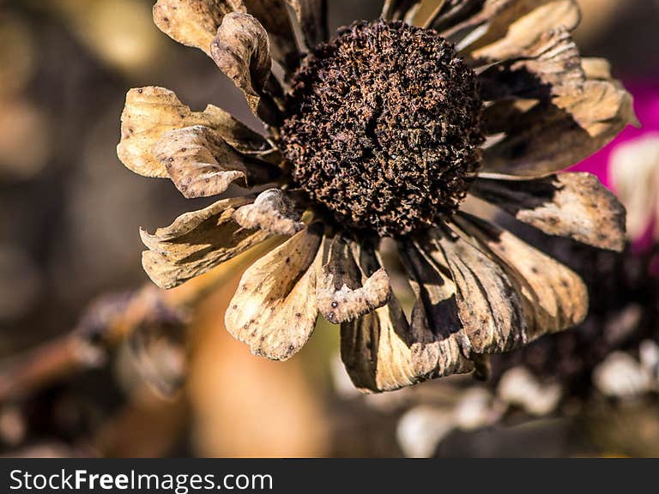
measured depth of the dark brown flower center @ <384, 127> - 12.9 cm.
sensor-to-point <239, 48> distance - 12.3 cm.
the brown spotted petal @ <552, 108> z distance from camera - 13.8 cm.
point <239, 134> depth (from camera) - 13.2 cm.
